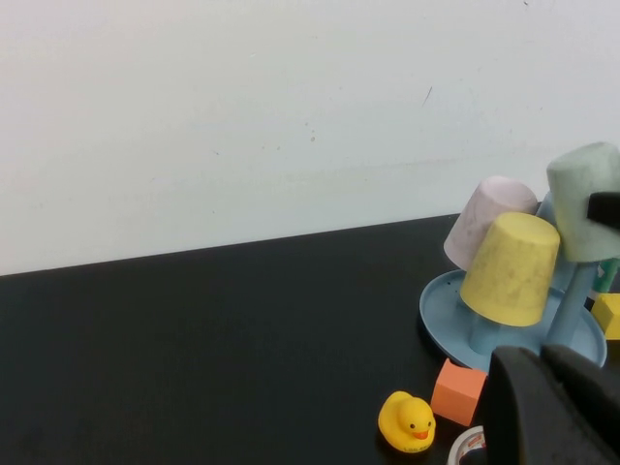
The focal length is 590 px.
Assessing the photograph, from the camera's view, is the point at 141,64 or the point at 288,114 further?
the point at 288,114

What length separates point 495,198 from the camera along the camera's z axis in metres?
0.574

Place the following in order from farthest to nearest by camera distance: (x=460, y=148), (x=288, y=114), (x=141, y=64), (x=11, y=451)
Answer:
(x=460, y=148) > (x=288, y=114) > (x=141, y=64) > (x=11, y=451)

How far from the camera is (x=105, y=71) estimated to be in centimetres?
54.9

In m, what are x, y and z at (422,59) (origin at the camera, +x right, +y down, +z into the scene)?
(0.130, -0.211, 0.698)

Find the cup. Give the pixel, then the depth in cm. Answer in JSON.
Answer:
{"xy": [583, 194], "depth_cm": 49.3}

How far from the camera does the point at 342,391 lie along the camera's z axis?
1.711 ft

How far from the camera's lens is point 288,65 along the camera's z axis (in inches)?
24.68

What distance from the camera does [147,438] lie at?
457 millimetres

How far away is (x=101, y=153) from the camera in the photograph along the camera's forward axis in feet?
1.934

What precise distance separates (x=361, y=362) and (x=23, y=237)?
14.17 inches

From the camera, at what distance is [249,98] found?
62.8cm

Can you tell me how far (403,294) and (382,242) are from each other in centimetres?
10.7

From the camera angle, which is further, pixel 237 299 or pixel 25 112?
pixel 237 299

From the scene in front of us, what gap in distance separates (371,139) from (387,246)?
13.7 centimetres

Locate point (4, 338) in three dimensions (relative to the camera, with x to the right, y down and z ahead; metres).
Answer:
(-0.274, 0.089, 0.529)

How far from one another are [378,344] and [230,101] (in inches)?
11.57

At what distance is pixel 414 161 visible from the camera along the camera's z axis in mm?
778
